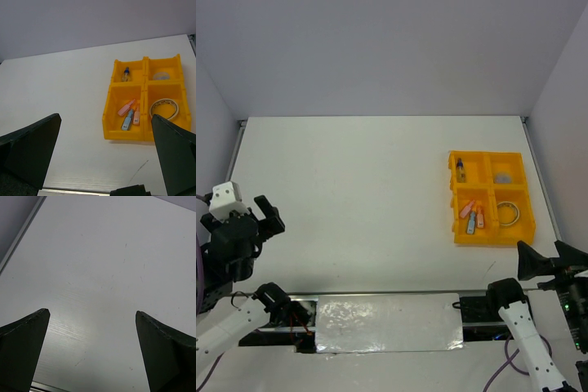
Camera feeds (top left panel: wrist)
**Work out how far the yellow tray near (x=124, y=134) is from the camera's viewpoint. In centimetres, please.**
About 46.5 cm.

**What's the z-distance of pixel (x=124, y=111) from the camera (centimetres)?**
Its depth is about 54.1 cm.

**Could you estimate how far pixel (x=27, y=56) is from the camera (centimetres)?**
Looks like 101.9 cm.

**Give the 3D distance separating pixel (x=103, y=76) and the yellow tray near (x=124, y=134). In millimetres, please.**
About 322 mm, straight-line.

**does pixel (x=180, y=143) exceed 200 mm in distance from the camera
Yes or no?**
no

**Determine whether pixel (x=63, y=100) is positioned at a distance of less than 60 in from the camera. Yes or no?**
yes

